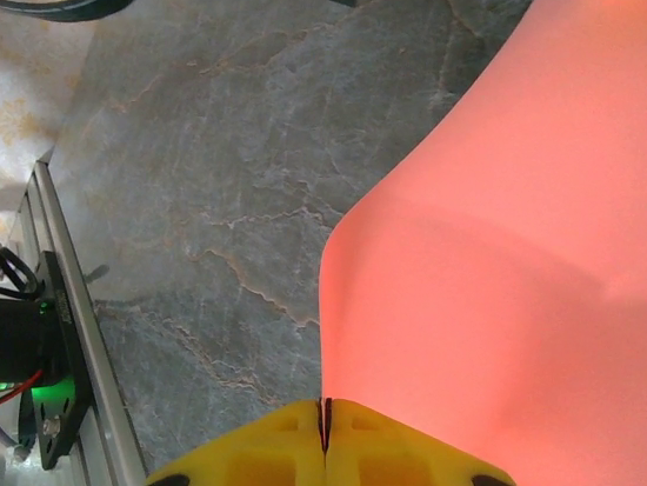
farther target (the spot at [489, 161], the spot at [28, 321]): The spot at [28, 321]
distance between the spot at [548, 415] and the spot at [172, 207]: 22 centimeters
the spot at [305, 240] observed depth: 17 centimeters
